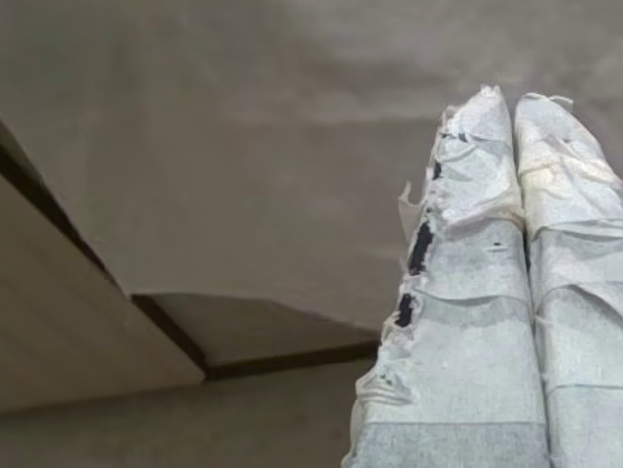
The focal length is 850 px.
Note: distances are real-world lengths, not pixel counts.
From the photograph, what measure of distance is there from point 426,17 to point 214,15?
0.108 m

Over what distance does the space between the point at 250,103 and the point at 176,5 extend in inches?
2.69

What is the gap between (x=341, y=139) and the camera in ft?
1.529

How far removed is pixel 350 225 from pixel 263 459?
1.283 ft

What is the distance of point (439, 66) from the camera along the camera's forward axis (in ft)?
1.406

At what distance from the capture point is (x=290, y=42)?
0.446 metres

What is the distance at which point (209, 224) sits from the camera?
21.54 inches

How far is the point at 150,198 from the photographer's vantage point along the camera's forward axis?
0.553 metres

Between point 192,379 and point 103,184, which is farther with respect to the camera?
point 192,379

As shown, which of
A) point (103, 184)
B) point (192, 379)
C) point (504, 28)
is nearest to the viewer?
point (504, 28)

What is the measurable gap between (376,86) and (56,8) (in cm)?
17.0

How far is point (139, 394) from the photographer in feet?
2.947

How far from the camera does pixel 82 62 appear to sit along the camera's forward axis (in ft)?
1.550

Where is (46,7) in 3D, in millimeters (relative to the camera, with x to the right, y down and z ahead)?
(-136, -118, 457)

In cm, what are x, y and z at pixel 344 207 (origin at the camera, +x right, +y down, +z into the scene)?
(2.0, -1.6, 49.4)

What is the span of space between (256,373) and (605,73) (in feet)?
1.752

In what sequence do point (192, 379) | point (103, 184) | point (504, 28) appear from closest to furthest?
point (504, 28) < point (103, 184) < point (192, 379)

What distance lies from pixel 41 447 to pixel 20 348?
0.172 meters

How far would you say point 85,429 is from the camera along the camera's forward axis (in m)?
0.898

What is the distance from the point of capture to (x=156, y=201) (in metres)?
0.555

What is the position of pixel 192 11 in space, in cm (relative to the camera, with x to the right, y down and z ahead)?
(-6.0, -11.4, 44.1)

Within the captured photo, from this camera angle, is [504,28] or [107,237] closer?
[504,28]

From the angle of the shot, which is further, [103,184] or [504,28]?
[103,184]
